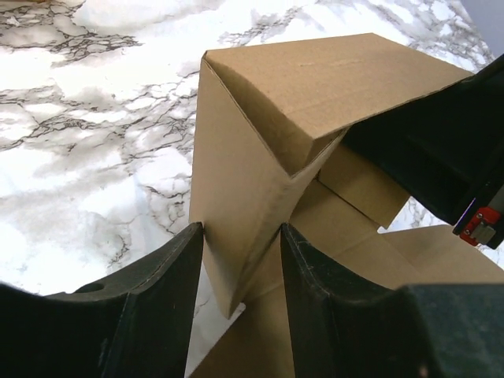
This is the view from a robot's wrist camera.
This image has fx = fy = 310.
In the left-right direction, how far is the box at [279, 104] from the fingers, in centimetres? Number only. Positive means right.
+1.4

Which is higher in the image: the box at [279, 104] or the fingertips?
the box at [279, 104]

